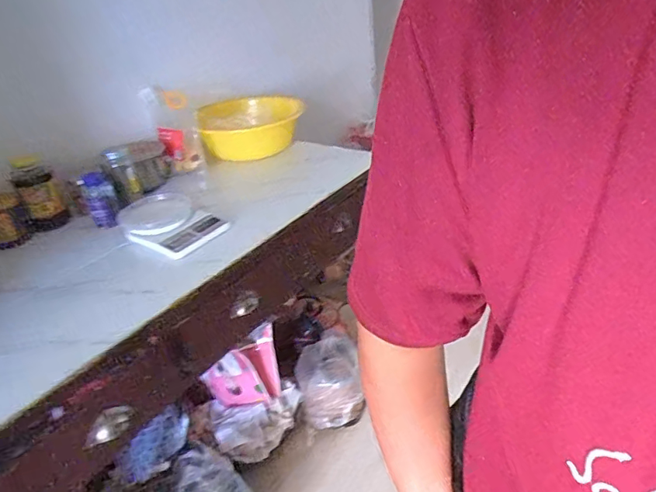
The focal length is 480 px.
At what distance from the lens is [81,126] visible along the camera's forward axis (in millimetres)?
1266

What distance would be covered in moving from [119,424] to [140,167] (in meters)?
0.670

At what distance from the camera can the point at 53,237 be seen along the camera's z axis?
1.076 meters

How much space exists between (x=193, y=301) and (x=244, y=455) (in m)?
0.644

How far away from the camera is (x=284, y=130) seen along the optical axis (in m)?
1.380

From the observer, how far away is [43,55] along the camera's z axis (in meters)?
0.901

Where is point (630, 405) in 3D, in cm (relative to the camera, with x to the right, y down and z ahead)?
(9.6, 5.1, 15.4)

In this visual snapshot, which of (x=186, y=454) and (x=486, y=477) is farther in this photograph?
(x=186, y=454)

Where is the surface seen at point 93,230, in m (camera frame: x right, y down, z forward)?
(-0.530, -0.034, 1.092)

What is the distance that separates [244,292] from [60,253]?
1.308ft

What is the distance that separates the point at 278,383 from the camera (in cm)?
145.6

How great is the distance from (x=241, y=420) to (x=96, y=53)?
3.233ft

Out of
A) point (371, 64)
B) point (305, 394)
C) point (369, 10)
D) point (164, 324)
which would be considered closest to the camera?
point (164, 324)

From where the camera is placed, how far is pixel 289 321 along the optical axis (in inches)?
66.32

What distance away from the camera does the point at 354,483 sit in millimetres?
1432

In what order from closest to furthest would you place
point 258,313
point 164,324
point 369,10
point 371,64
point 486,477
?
point 486,477 → point 164,324 → point 258,313 → point 369,10 → point 371,64

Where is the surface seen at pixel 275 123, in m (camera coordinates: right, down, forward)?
(-0.149, -0.353, 1.385)

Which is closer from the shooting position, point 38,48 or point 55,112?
point 38,48

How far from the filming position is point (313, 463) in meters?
1.460

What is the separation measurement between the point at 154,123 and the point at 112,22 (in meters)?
0.632

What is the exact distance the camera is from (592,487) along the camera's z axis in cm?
16.5

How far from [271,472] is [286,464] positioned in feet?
0.165
